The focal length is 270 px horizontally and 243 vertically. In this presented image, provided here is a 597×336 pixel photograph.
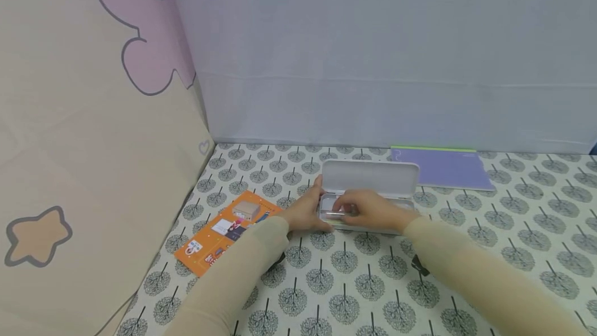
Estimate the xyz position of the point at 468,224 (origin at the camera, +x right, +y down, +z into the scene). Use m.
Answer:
(0.344, 0.126, 0.570)

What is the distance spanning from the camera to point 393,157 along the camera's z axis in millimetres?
717

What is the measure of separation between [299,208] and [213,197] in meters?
0.259

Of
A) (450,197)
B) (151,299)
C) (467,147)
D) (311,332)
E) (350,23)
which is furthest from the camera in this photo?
(467,147)

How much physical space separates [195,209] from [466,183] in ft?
2.096

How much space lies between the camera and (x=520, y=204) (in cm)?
59.7

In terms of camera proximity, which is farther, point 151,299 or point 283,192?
point 283,192

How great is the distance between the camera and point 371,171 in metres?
0.588

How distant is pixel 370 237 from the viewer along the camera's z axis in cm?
55.9

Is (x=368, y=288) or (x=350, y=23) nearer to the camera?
(x=368, y=288)

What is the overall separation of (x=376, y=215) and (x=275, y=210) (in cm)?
22.7

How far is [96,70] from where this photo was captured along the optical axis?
1.324 feet

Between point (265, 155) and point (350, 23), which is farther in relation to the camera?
point (265, 155)

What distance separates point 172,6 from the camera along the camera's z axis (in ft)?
1.897

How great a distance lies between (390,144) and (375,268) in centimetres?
37.2

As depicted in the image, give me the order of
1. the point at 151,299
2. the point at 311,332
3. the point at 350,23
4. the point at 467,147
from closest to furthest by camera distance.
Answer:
1. the point at 311,332
2. the point at 151,299
3. the point at 350,23
4. the point at 467,147

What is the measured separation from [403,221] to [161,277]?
467mm

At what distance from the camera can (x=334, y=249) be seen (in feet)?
1.785

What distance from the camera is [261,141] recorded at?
2.595ft

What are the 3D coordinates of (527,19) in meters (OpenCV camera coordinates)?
(0.425, -0.306, 0.520)

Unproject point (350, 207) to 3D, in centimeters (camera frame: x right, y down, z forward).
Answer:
(10.7, 9.1, 56.8)

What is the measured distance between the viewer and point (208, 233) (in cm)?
57.0

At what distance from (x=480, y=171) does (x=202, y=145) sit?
71.1cm
